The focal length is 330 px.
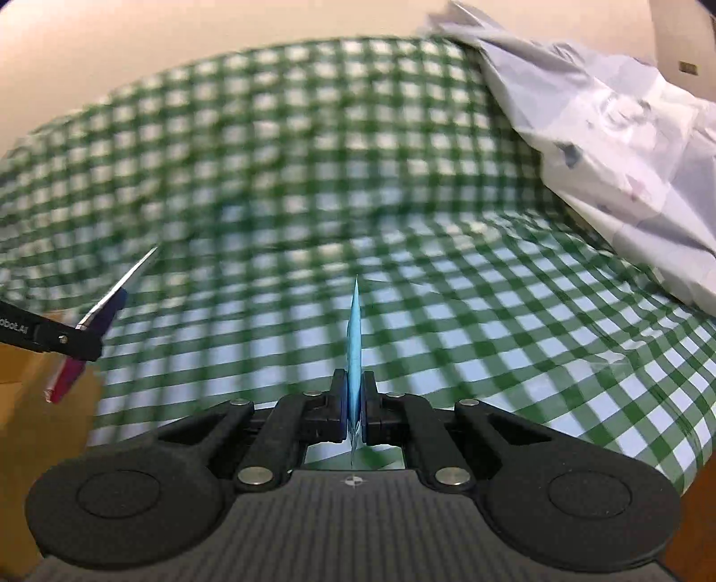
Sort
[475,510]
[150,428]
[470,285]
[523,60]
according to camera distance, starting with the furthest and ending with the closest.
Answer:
[523,60], [470,285], [150,428], [475,510]

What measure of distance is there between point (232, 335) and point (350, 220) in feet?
1.016

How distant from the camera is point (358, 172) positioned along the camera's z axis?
602 mm

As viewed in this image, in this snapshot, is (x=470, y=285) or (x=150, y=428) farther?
(x=470, y=285)

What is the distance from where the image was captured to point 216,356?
1.374ft

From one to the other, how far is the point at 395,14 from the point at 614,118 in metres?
0.595

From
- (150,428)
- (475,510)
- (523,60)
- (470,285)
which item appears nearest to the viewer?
(475,510)

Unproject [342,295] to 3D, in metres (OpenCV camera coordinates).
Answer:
(-0.020, -0.008, 0.509)

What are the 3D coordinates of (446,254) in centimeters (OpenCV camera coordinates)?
(16.4, -8.3, 58.6)

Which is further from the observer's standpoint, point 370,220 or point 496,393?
point 370,220

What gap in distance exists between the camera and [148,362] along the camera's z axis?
41.6 centimetres

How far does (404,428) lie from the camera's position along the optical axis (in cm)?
8.6

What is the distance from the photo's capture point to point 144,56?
50.9 cm

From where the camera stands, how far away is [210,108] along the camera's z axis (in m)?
0.512

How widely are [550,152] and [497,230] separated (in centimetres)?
21.6

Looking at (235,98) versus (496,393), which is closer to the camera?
(496,393)

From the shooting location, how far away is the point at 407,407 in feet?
0.301

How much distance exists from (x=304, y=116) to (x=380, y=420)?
607 millimetres

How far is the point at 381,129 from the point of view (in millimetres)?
590

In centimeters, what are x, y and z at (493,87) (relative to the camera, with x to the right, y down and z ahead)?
(30.6, -47.1, 58.6)

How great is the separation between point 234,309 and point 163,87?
1.541 ft

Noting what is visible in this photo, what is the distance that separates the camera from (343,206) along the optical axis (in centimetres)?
61.3

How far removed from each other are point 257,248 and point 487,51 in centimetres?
65.1
